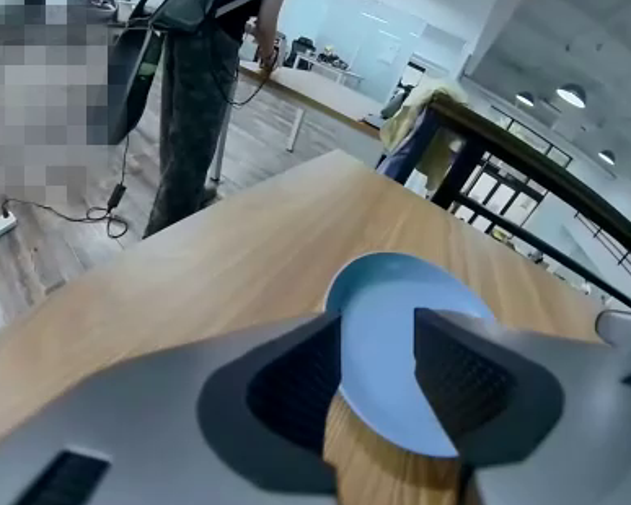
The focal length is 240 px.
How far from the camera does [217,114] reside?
826mm

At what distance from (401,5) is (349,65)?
63.08 inches

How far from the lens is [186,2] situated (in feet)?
1.633

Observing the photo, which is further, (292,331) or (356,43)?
(356,43)

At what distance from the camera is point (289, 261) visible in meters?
0.315

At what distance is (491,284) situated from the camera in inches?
15.87

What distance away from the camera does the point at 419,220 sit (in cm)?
49.3

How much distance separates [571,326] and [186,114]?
50.43 inches

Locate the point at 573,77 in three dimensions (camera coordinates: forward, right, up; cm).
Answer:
(241.6, 518.7, 336.3)

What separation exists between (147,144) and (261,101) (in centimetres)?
197.5

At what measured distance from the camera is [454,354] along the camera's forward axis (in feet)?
0.237

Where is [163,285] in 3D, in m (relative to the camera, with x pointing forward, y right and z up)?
(0.240, -0.148, -0.037)

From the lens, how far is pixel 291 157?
2.190 meters

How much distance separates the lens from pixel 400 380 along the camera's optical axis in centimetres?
24.2

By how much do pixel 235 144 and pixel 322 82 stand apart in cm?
102.0

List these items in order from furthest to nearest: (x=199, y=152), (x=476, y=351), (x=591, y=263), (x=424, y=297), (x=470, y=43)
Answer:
(x=591, y=263) > (x=470, y=43) > (x=199, y=152) > (x=424, y=297) > (x=476, y=351)

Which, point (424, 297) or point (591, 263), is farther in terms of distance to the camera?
point (591, 263)

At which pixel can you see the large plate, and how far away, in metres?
(401, 289), 0.329 metres
